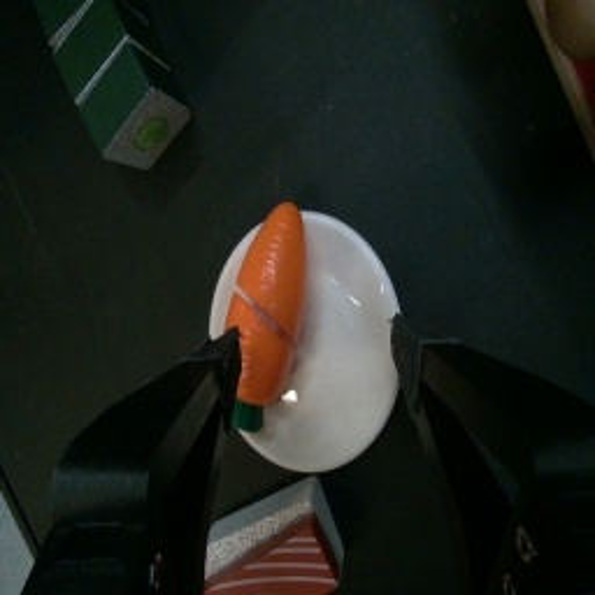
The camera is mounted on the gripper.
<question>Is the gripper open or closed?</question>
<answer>The gripper is open, with its two fingers apart.</answer>
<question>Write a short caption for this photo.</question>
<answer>A toy carrot rests on a white plate beneath a robot gripper.</answer>
<question>Is the distance from the camera to the small plate at pixel (324, 349) greater than the distance to the point at (40, 191)? Reply YES or NO.</question>
<answer>NO.</answer>
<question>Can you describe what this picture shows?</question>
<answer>Seen from a gripper's camera, an orange toy carrot with a green end lies on a white plate on a dark surface, with a green block-like toy at the upper left and a red-and-white striped object near the bottom.</answer>
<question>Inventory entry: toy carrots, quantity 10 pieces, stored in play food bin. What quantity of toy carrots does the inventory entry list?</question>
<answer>The entry lists 10 pieces.</answer>
<question>how far is the small plate at pixel (324, 349) from the point at (40, 191) in real life
(Unit: meters)</question>
<answer>0.265</answer>
<question>In the actual world, the point at (482, 317) is how far from the point at (345, 512) (meters)?</question>
<answer>0.134</answer>
<question>Measure how far the point at (280, 89) and the point at (375, 282) are from each other. (Unit: meters)</question>
<answer>0.120</answer>
